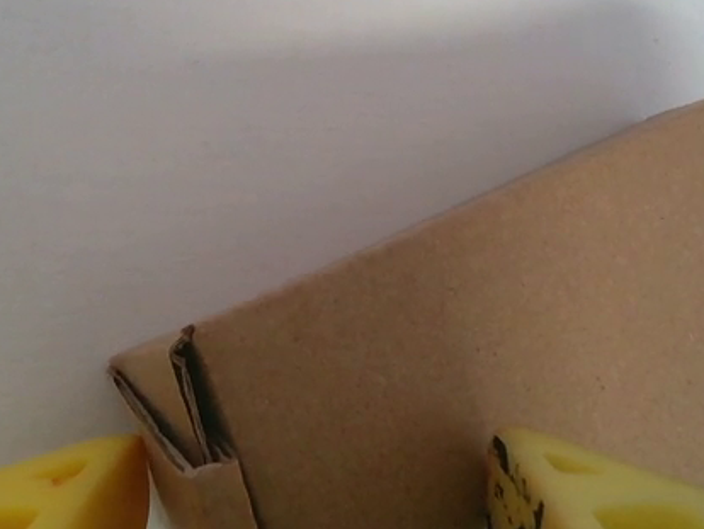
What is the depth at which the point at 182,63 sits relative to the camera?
0.109 metres

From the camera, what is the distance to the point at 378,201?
133 mm

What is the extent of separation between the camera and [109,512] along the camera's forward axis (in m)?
0.081

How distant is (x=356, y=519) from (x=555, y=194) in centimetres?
6.2

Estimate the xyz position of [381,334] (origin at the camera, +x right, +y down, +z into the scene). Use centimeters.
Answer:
(0.4, 1.0, 9.7)

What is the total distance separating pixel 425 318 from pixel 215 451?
0.036 meters

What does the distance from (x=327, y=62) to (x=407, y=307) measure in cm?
5.3

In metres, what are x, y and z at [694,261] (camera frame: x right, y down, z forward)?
(0.065, -0.001, 0.132)

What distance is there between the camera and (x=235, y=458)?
0.277ft

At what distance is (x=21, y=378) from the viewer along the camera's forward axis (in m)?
0.098

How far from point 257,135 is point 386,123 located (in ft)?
0.096

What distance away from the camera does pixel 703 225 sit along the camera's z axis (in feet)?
0.437

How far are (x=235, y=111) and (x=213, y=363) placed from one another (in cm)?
4.9

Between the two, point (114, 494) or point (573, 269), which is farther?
point (573, 269)

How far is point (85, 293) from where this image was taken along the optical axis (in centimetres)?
10.2

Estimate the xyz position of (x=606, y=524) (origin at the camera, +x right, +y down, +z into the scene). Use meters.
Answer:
(0.028, 0.028, 0.076)

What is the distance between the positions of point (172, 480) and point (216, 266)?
0.038m

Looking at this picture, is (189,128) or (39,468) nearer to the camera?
(39,468)

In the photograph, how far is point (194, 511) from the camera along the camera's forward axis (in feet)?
0.274

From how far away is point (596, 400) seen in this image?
11.8cm

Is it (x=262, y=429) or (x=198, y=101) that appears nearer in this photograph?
(x=262, y=429)
